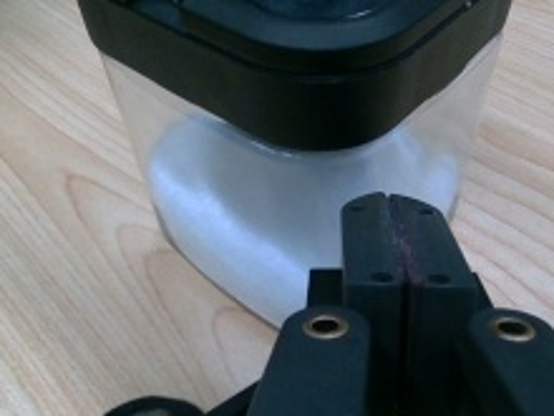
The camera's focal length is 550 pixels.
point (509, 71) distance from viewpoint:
217 millimetres
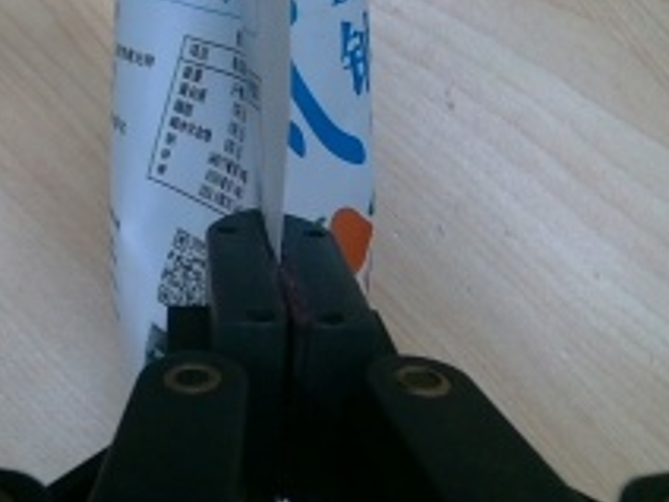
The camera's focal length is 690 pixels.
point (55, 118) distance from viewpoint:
213 millimetres
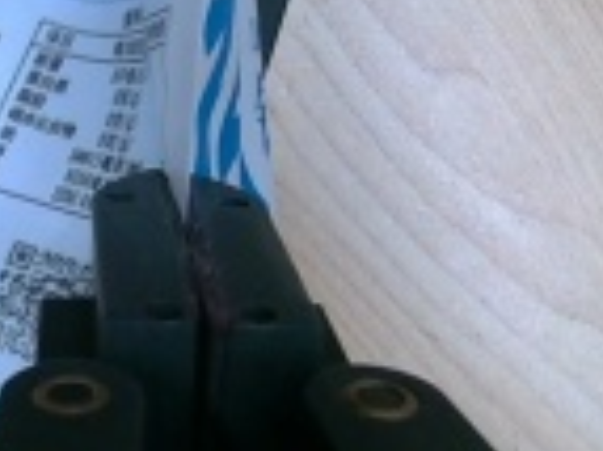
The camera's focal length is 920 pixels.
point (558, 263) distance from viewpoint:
287 millimetres
